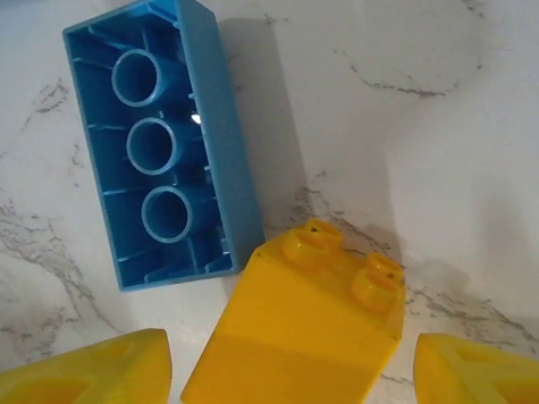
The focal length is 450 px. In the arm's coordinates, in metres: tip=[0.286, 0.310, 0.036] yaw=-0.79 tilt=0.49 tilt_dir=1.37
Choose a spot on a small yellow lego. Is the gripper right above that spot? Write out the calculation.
Small yellow lego: at (296, 355)
Going straight down, the gripper lands at: (293, 355)
Offset right in the picture ≈ 0.002 m
Offset up in the picture ≈ 0.004 m
Picture right, in the arm's axes = (cos(yaw), sin(yaw)) = (cos(-0.79), sin(-0.79)) = (0.704, -0.710)
Picture up, in the arm's axes = (-sin(yaw), cos(yaw)) = (0.710, 0.704)
Move = offset right × picture right + offset up × picture up = 0.002 × (0.704, -0.710) + 0.004 × (0.710, 0.704) = (0.004, 0.001) m
New position = tip + move = (0.286, 0.310) + (0.004, 0.001) = (0.290, 0.311) m
Distance to move = √(0.004² + 0.001²) = 0.004 m
Lined up (within 0.02 m)? 0.004 < 0.02, so yes
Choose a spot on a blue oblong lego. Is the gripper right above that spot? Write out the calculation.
Blue oblong lego: at (160, 140)
Going straight down, the gripper lands at: (293, 355)
Offset right in the picture ≈ -0.035 m
Offset up in the picture ≈ 0.046 m
Picture right, in the arm's axes = (cos(yaw), sin(yaw)) = (cos(-0.79), sin(-0.79)) = (0.704, -0.710)
Picture up, in the arm's axes = (-sin(yaw), cos(yaw)) = (0.710, 0.704)
Move = offset right × picture right + offset up × picture up = -0.035 × (0.704, -0.710) + 0.046 × (0.710, 0.704) = (0.008, 0.057) m
New position = tip + move = (0.286, 0.310) + (0.008, 0.057) = (0.294, 0.367) m
Distance to move = √(0.008² + 0.057²) = 0.058 m
Lined up (within 0.02 m)? 0.058 ≥ 0.02, so no
